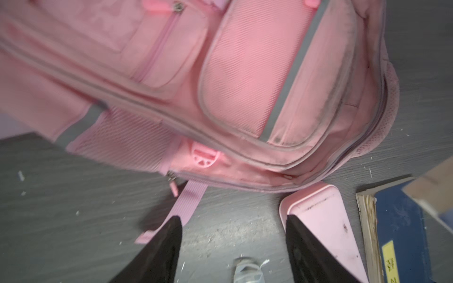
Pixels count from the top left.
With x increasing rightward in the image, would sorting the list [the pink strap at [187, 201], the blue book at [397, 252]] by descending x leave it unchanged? no
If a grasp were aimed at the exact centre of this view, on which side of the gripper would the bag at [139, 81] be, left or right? left
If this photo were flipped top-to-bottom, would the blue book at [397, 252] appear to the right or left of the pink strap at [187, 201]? right
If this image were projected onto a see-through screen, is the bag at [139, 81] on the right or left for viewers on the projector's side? left
